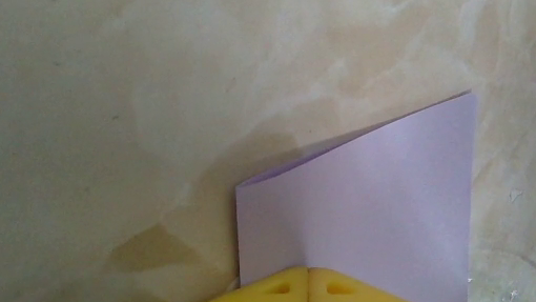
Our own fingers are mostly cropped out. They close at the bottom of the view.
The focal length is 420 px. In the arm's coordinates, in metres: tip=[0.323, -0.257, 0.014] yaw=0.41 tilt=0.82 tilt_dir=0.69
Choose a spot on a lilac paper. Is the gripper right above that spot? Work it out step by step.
Lilac paper: pixel (372, 208)
Where the gripper would land: (302, 286)
Gap right in the picture ≈ 0.025 m
Gap up in the picture ≈ 0.012 m
Picture right, in the arm's axes = (cos(yaw), sin(yaw)) = (cos(0.41), sin(0.41)) = (0.917, 0.399)
Picture up, in the arm's axes = (-sin(yaw), cos(yaw)) = (-0.399, 0.917)
Move = gap right · picture right + gap up · picture up = 0.025 · (0.917, 0.399) + 0.012 · (-0.399, 0.917) = (0.018, 0.021) m
New position = tip + move = (0.323, -0.257) + (0.018, 0.021) = (0.341, -0.236) m
Distance to move = √(0.018² + 0.021²) = 0.028 m
Lined up (within 0.02 m)? 0.028 ≥ 0.02, so no
